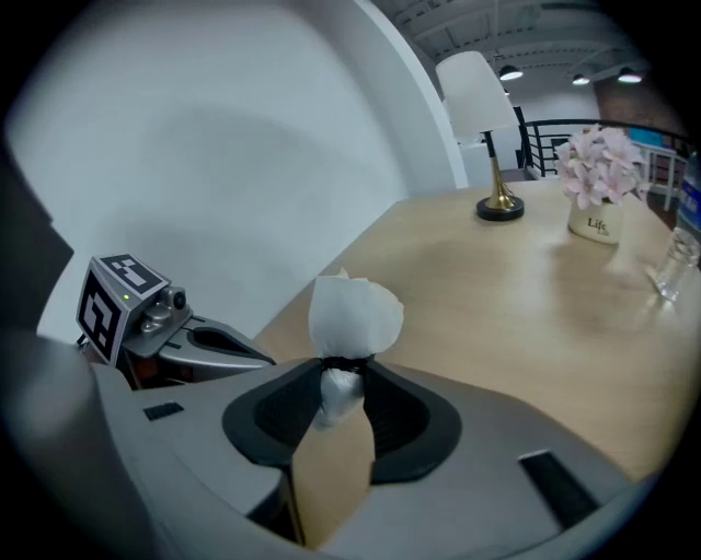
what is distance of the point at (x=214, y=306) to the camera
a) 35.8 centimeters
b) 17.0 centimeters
a)
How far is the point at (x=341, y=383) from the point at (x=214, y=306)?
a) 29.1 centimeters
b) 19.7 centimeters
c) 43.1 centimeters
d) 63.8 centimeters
c)
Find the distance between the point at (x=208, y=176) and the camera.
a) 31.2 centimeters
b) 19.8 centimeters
a)
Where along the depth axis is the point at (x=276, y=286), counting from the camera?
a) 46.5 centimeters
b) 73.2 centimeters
a)
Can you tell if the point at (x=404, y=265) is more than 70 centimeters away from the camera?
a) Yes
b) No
b)
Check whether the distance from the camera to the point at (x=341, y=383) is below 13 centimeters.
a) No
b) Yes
b)
